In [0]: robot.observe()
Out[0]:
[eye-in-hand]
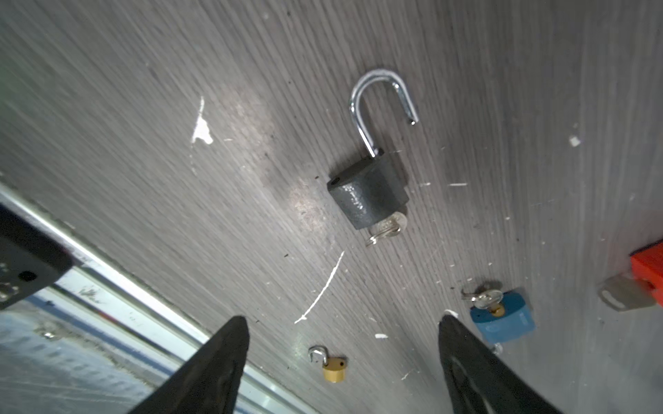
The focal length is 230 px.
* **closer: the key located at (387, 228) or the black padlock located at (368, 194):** the black padlock
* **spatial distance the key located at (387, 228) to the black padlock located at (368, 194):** 3.5 centimeters
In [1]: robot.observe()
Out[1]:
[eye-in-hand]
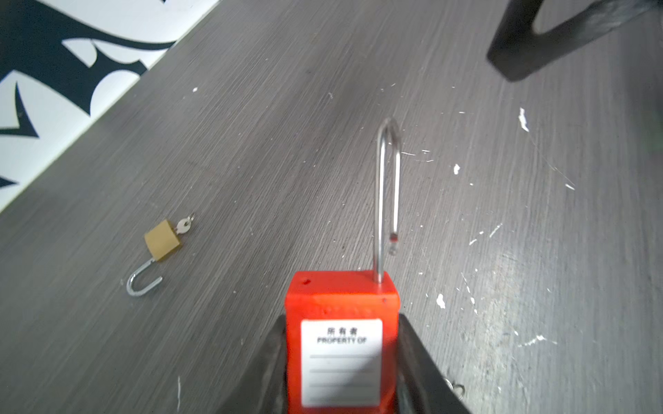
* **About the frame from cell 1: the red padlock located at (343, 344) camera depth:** 7.8 centimeters
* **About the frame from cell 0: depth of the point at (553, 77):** 10.0 centimeters
